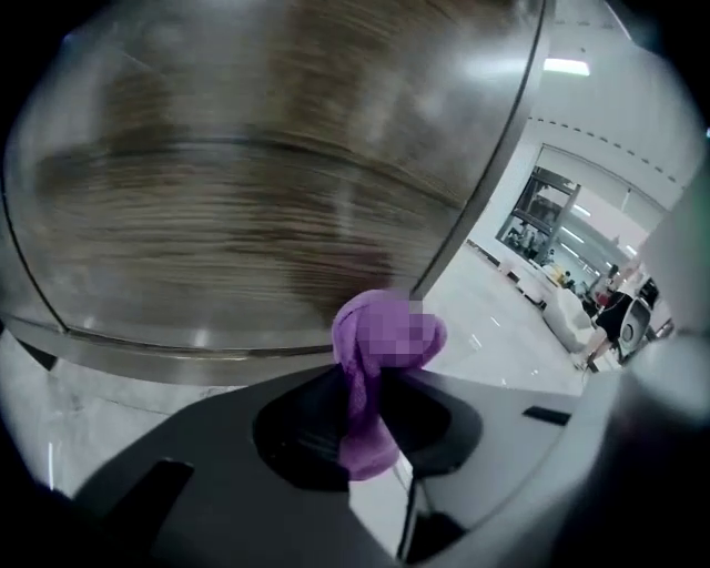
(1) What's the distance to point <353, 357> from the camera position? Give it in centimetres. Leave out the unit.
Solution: 9.4
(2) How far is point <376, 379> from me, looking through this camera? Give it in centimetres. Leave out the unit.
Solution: 9.0
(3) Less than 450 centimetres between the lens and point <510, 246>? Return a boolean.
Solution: true
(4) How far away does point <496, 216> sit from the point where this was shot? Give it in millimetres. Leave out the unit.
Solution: 2570
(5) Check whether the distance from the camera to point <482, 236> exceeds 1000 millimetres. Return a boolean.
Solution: true
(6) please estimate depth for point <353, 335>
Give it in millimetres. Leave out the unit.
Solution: 97
